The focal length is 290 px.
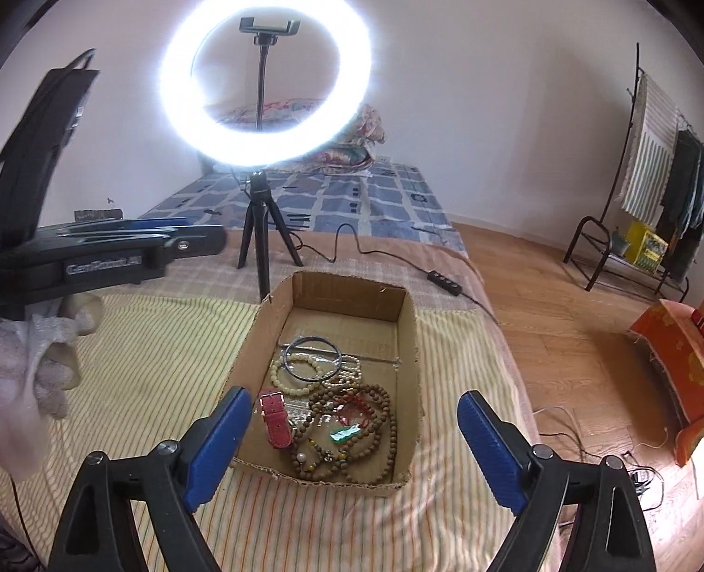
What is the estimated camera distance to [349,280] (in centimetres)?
38.6

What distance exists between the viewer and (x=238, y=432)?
0.306 ft

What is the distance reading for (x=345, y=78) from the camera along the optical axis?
28.0cm

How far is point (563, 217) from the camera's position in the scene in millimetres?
1557

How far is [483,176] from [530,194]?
36.0 centimetres

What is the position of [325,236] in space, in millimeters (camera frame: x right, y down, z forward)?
(-57, -108, 619)

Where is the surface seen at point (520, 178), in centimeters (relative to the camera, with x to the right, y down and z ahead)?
(104.2, -69.6, 148.2)

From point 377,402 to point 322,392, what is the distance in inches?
2.43

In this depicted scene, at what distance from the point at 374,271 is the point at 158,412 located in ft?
1.359

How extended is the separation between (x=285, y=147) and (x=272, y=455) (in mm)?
359

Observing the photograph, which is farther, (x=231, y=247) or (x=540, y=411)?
(x=540, y=411)

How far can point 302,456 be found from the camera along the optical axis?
0.232 metres

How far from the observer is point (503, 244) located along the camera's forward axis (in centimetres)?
156.8

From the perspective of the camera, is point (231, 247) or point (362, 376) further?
point (231, 247)

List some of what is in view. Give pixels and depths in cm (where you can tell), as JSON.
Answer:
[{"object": "red watch", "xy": [275, 419], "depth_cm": 21.5}, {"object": "green pendant", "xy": [345, 434], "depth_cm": 25.8}, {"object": "shallow cardboard box", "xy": [350, 284], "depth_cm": 39.0}, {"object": "lit ring light", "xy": [266, 75]}, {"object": "cream bead bracelet", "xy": [294, 377]}, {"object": "dark bangle", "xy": [313, 359]}]

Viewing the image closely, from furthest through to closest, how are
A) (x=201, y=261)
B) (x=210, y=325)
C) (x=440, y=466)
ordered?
1. (x=201, y=261)
2. (x=210, y=325)
3. (x=440, y=466)

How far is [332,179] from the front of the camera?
1078 mm

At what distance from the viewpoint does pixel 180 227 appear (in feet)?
0.463
